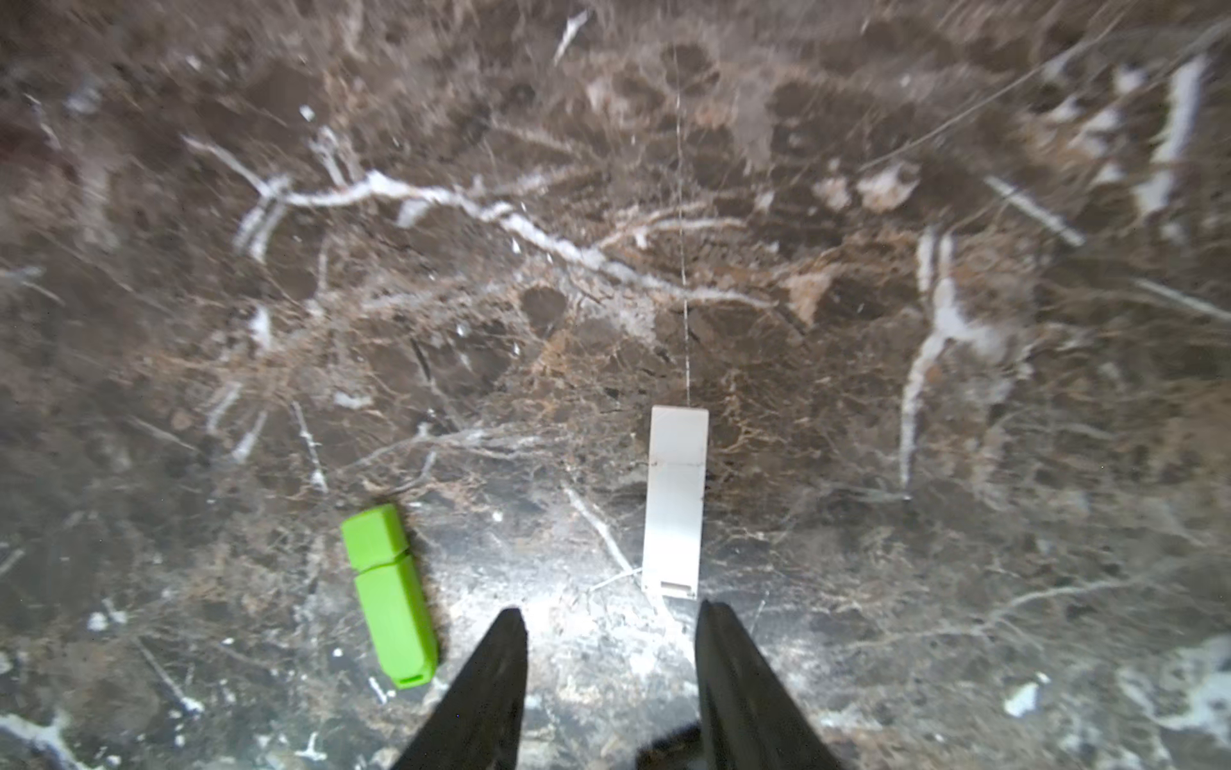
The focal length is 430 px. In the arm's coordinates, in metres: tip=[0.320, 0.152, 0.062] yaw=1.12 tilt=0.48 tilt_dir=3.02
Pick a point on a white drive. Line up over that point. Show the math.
White drive: pixel (675, 502)
Going straight down, the gripper lands at: (638, 550)
Error right in the image ≈ 0.011 m
Error up in the image ≈ 0.016 m
Image right, in the arm's axes = (cos(yaw), sin(yaw)) = (cos(1.12), sin(1.12)) = (0.436, 0.900)
Image up, in the arm's axes = (-sin(yaw), cos(yaw)) = (-0.900, 0.436)
Move = error right * image right + error up * image up = 0.011 * (0.436, 0.900) + 0.016 * (-0.900, 0.436) = (-0.010, 0.017) m
New position = tip + move = (0.320, 0.152) + (-0.010, 0.017) = (0.310, 0.169) m
Length of the move = sqrt((-0.010)^2 + 0.017^2) = 0.01972 m
Lined up already (within 0.02 m)? 0.01972 < 0.02, so yes
